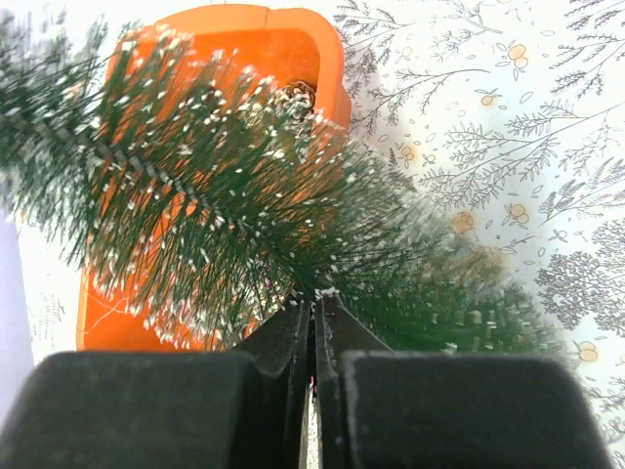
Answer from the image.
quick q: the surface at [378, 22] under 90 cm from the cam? Yes
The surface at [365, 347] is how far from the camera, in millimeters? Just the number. 81
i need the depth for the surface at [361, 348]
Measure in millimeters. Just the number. 81
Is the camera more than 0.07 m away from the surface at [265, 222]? Yes
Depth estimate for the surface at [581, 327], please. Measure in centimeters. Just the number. 29
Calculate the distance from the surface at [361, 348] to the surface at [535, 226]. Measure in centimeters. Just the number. 28
